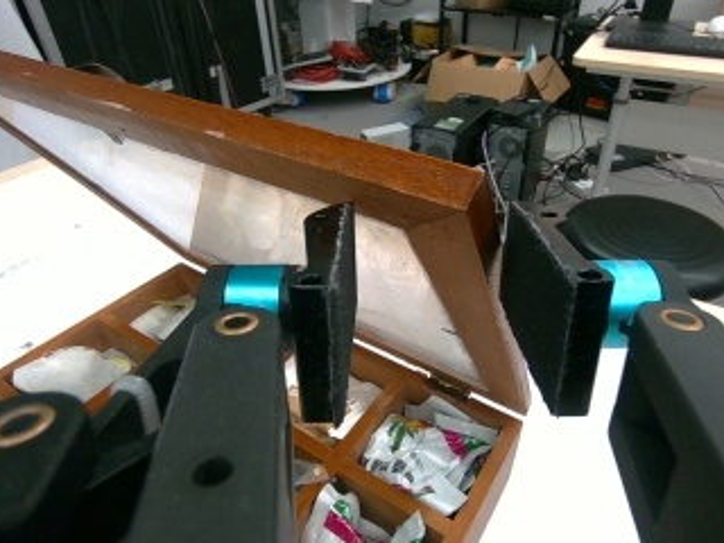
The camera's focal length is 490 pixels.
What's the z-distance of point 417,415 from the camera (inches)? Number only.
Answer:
9.9
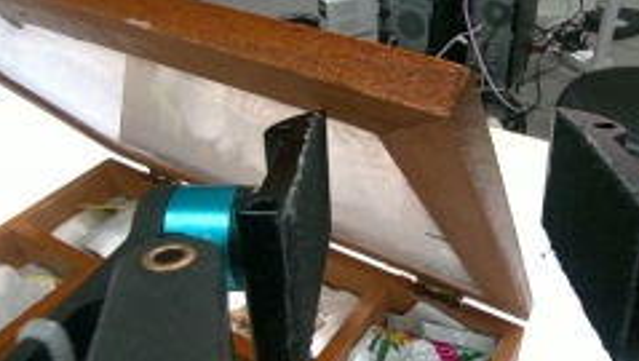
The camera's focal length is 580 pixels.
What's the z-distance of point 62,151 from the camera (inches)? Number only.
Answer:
18.3
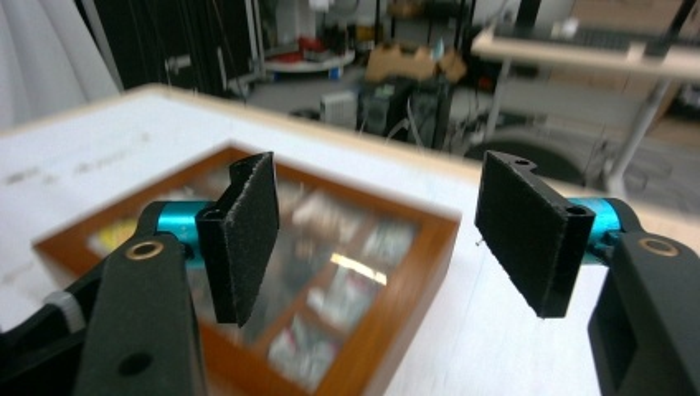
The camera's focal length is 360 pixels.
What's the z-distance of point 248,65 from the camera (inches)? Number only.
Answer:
102.4
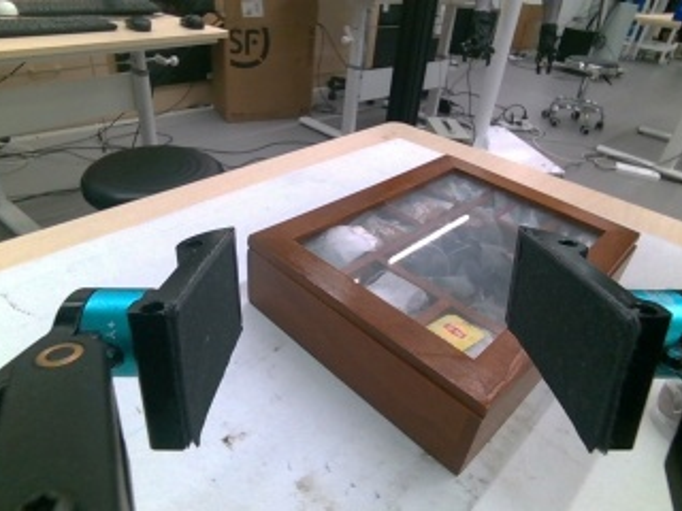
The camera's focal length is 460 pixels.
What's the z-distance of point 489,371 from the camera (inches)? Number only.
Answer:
9.7
